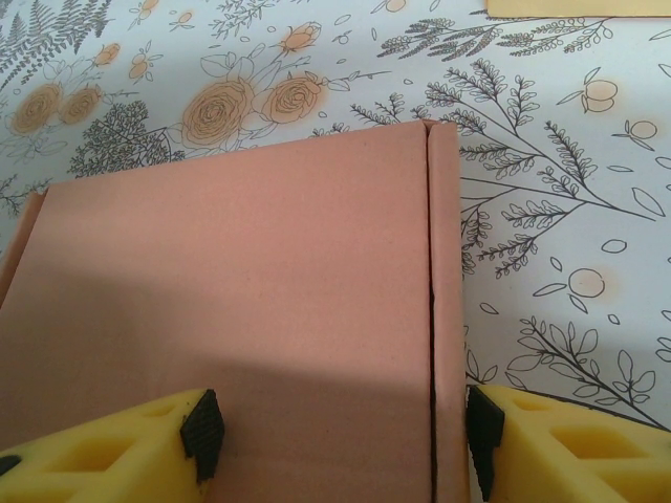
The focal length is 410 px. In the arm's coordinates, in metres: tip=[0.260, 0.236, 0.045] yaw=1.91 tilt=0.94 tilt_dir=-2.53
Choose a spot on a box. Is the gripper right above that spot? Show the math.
Box: pixel (241, 283)
Going straight down, the gripper lands at: (343, 407)
Gap right in the image ≈ -0.023 m
Gap up in the image ≈ 0.030 m
Image right, in the arm's axes = (cos(yaw), sin(yaw)) = (cos(1.91), sin(1.91)) = (-0.333, 0.943)
Image up, in the arm's axes = (-sin(yaw), cos(yaw)) = (-0.943, -0.333)
Move = gap right × image right + gap up × image up = -0.023 × (-0.333, 0.943) + 0.030 × (-0.943, -0.333) = (-0.021, -0.032) m
New position = tip + move = (0.260, 0.236) + (-0.021, -0.032) = (0.239, 0.204) m
Distance to move = √((-0.021)² + (-0.032)²) = 0.038 m
Lined up (within 0.02 m)? 0.038 ≥ 0.02, so no
